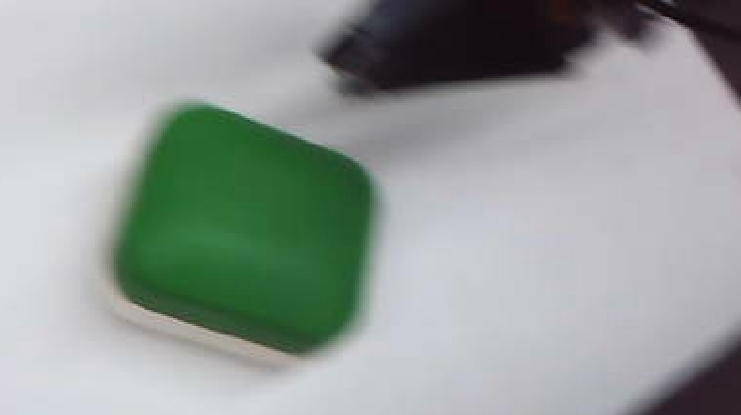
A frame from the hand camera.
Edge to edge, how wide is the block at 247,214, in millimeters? I'd put it at 95 mm.
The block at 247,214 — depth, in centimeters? That's 33.5 cm.
